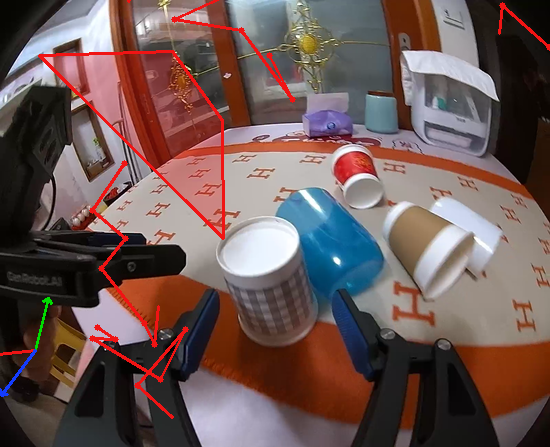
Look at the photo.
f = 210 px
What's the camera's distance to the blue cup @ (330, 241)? 16 centimeters.
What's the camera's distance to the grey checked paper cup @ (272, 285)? 11 centimeters.
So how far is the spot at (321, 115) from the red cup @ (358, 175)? 39 centimeters.
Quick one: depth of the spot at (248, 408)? 12 centimeters.
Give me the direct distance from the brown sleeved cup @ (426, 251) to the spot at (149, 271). 20 centimeters.
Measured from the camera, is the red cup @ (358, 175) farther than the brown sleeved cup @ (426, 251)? Yes.
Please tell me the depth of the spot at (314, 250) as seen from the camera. 16 centimeters.
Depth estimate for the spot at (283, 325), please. 14 centimeters.
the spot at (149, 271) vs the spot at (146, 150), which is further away The spot at (146, 150).
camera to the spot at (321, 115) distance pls 52 centimeters.
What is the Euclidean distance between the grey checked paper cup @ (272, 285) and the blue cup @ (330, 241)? 7 centimeters.
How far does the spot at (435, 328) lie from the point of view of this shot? 13 centimeters.
